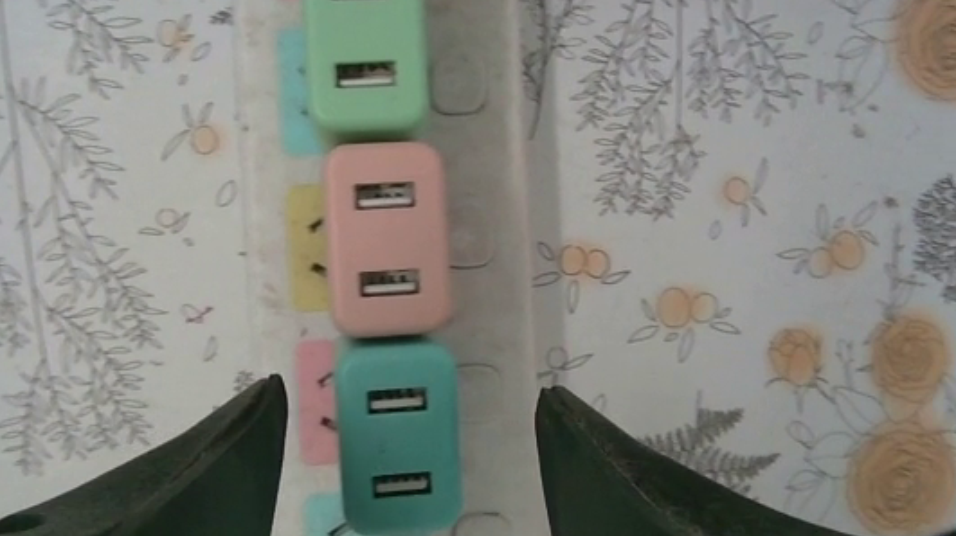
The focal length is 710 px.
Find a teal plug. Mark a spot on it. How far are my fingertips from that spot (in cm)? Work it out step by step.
Where the fingertips would meet: at (409, 399), depth: about 14.9 cm
Teal plug: at (400, 436), depth: about 14.7 cm
Ahead = object depth - fingertip depth = 14.7 - 14.9 = -0.2 cm
Right of the fingertips: about -0.2 cm
Down from the fingertips: about 0.7 cm
Total distance = sqrt(ahead^2 + right^2 + down^2) = sqrt((-0.2)^2 + (-0.2)^2 + 0.7^2) = 0.8 cm
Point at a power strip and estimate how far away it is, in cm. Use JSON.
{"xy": [496, 240], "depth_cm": 19.4}
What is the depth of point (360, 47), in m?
0.144
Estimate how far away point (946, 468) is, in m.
0.237
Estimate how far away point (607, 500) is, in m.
0.093
